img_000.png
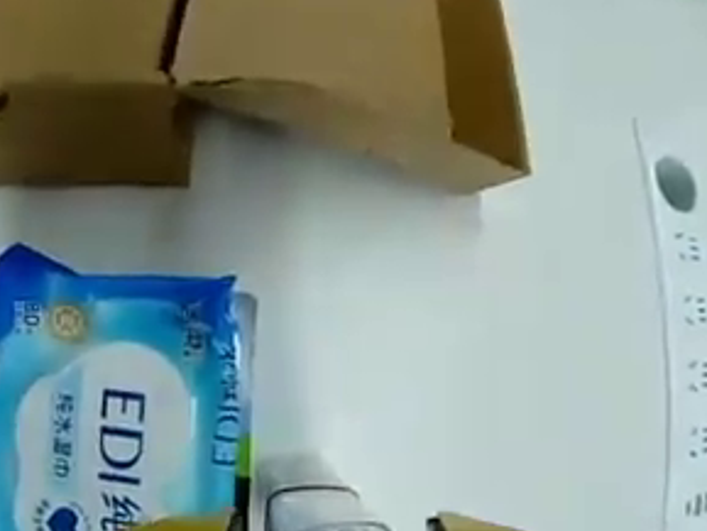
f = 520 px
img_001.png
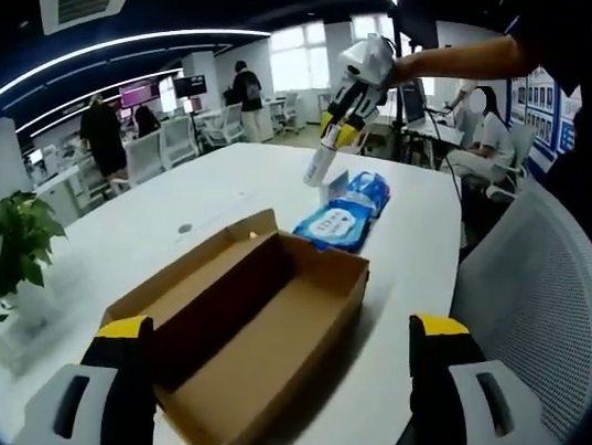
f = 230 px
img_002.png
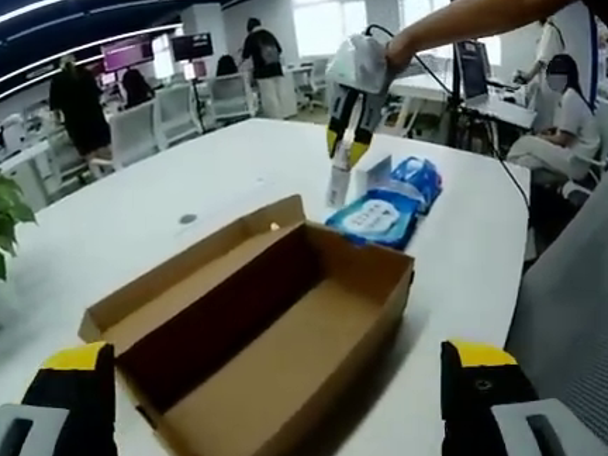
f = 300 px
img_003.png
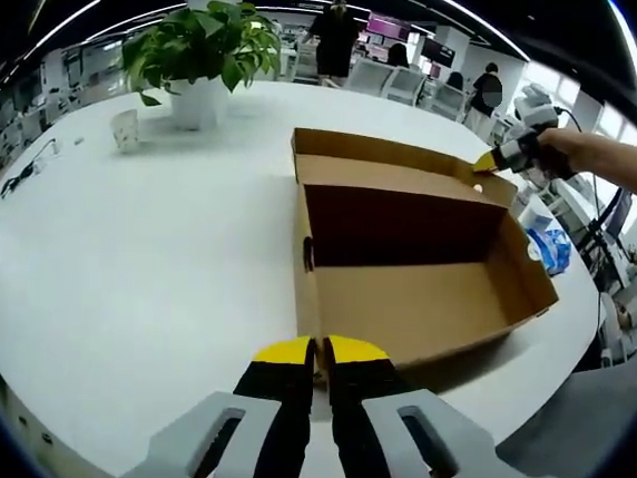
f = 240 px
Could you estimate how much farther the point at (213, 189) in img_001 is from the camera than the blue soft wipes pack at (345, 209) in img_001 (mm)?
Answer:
234 mm
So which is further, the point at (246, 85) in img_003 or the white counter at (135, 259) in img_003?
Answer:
The point at (246, 85) in img_003
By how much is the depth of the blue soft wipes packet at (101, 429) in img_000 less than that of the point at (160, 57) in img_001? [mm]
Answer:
4094 mm
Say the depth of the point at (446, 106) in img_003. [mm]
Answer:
2413 mm
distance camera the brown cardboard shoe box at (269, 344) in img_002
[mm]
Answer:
330 mm
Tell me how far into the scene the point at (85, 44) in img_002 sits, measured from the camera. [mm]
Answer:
3971 mm
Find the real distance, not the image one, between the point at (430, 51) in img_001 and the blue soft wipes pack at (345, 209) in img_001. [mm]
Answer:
381 mm
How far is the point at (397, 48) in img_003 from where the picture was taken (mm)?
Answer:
1985 mm
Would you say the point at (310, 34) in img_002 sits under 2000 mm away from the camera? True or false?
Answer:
False
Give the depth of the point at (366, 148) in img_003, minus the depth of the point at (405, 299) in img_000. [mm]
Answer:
74 mm
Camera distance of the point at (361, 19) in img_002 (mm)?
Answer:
4292 mm
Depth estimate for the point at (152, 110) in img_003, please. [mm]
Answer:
524 mm
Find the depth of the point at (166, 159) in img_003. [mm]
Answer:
350 mm
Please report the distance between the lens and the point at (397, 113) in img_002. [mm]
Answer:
2376 mm
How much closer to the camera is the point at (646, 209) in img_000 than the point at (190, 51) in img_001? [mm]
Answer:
4374 mm
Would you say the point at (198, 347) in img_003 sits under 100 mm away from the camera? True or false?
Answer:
False
